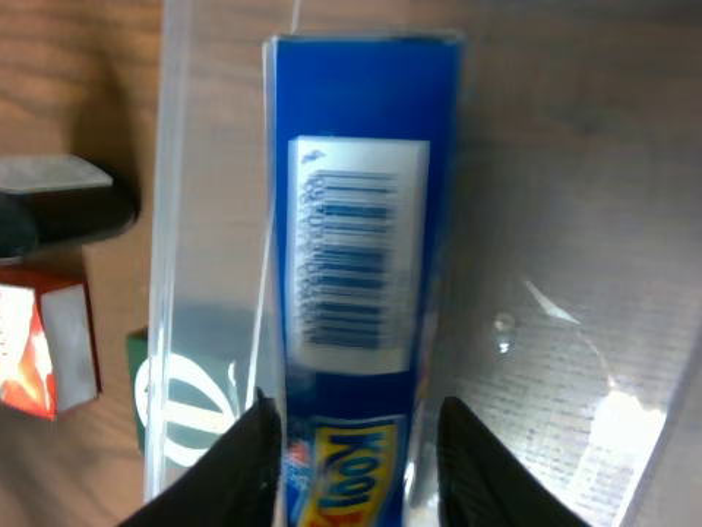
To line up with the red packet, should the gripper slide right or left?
Left.
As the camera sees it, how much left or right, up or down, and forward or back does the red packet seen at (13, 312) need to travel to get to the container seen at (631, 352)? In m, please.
0.260 meters right, 0.004 meters down, 0.078 meters back.
